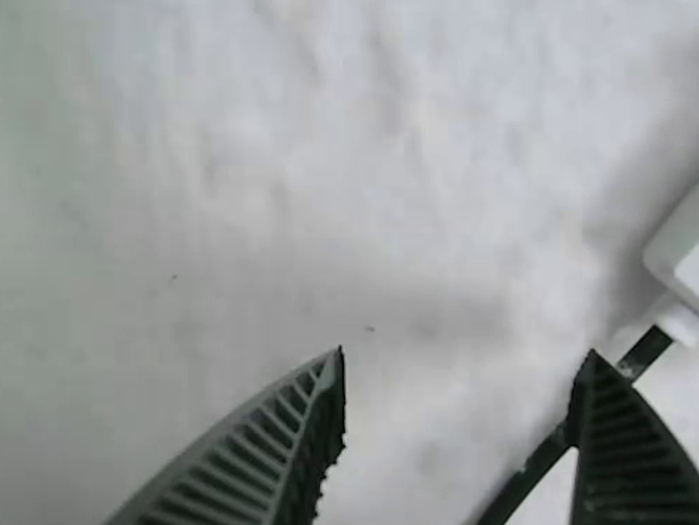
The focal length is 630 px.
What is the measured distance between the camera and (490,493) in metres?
0.148

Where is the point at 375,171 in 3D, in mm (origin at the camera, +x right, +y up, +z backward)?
(6, 21, -143)

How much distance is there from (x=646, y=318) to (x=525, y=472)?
4.5 cm

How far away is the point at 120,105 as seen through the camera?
152 mm

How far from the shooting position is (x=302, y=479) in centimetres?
9.7

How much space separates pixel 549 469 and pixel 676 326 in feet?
0.144

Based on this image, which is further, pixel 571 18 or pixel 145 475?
pixel 145 475

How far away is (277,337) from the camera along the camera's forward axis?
15.3 cm

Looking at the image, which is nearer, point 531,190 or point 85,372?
point 531,190

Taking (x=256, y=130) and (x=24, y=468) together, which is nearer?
(x=256, y=130)

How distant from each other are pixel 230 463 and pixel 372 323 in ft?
0.199

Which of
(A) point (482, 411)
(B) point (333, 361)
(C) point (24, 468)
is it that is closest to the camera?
(B) point (333, 361)

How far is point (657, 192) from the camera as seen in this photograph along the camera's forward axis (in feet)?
0.432

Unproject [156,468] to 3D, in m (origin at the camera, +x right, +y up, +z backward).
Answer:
(-0.049, -0.052, -0.164)

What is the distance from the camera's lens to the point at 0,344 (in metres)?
0.168

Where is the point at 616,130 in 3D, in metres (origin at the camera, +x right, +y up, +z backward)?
(0.057, 0.028, -0.131)

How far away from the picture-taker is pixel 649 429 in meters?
0.101

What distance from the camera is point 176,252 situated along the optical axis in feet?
0.507

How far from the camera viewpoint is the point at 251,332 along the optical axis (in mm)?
154

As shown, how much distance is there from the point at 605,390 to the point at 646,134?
2.22 inches

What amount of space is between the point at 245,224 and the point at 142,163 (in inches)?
1.14

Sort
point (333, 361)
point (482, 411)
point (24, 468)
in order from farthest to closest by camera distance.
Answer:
1. point (24, 468)
2. point (482, 411)
3. point (333, 361)

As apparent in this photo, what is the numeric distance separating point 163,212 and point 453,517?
0.331ft
